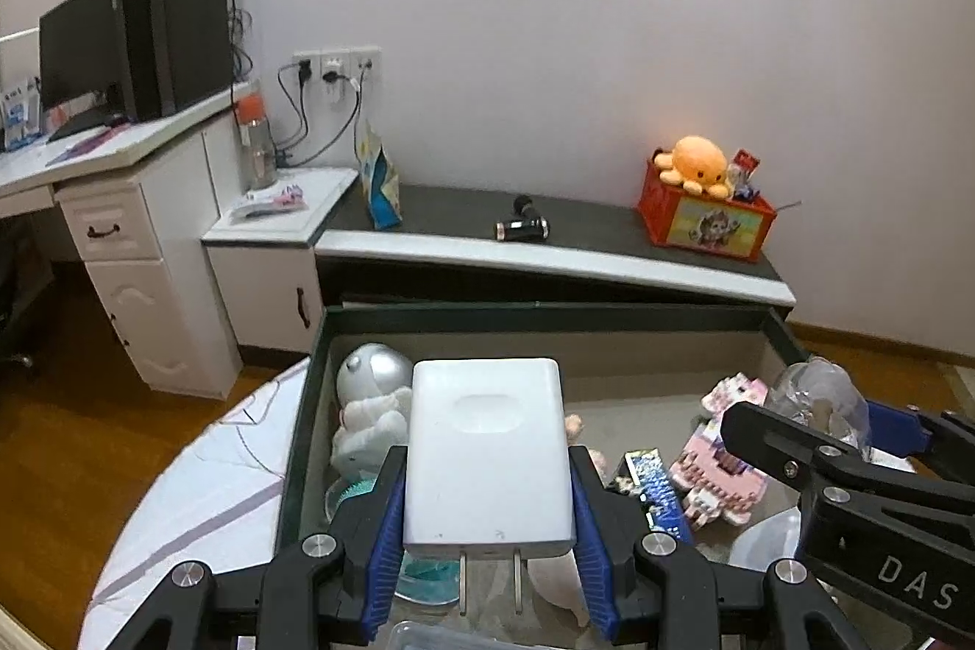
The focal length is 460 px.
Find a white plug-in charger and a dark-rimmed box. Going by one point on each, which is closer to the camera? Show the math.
White plug-in charger: at (487, 453), depth ≈ 10.4 cm
Dark-rimmed box: at (539, 317), depth ≈ 24.5 cm
Depths: 10.4 < 24.5
Closer to the camera: white plug-in charger
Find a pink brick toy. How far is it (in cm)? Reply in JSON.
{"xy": [720, 475], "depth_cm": 19.7}
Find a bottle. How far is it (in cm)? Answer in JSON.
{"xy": [817, 395], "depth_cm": 14.2}
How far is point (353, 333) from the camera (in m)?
0.233
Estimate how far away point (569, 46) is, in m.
0.939
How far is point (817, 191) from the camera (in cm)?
110.3
